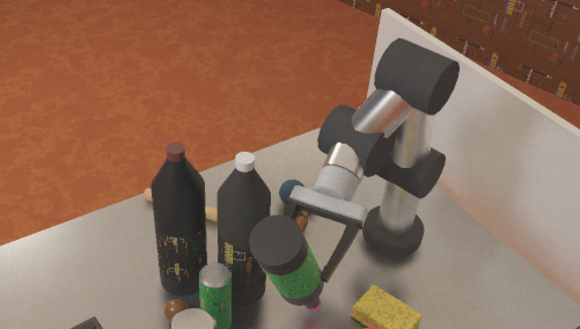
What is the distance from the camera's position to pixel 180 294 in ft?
3.886

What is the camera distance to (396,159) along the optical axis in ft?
3.840

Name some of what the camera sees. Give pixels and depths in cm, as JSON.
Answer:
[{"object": "can", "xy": [217, 293], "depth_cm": 105.3}, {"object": "sponge", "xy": [386, 314], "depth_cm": 114.1}]

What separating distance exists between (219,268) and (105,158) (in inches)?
74.67

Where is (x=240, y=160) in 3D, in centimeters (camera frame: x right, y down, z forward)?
(-7.6, -0.6, 100.7)

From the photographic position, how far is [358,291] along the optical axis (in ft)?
4.011

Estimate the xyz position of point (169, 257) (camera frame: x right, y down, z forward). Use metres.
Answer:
(-0.207, 0.161, 1.124)

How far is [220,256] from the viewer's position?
1.124 meters

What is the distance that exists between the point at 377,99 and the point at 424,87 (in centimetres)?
8.8

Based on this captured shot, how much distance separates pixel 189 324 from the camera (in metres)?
1.009

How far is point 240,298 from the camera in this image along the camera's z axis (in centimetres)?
116.5

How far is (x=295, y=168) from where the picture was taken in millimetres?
1481

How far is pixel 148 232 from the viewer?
4.272ft
